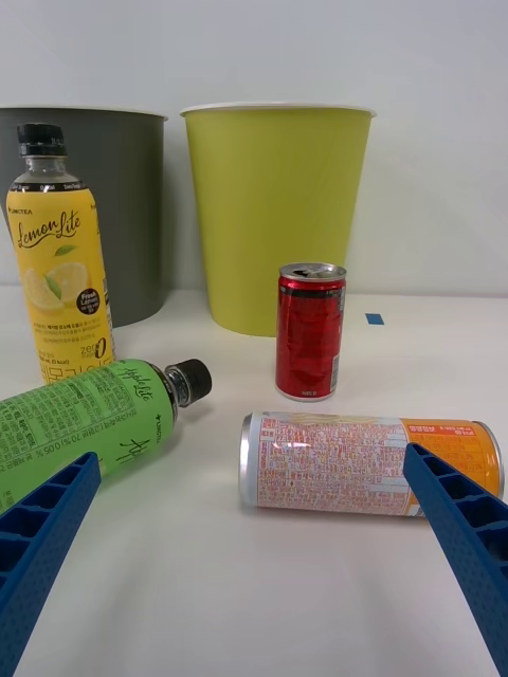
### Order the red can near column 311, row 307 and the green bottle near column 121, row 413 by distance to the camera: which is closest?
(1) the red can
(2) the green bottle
2

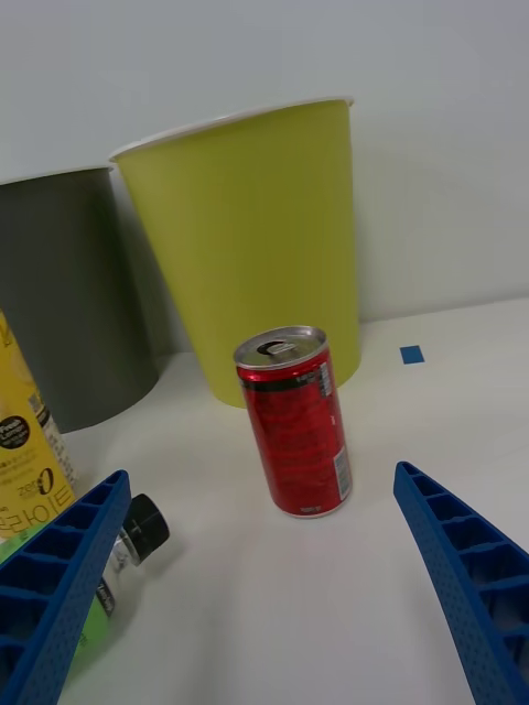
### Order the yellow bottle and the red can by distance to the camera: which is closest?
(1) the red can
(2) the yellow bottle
1

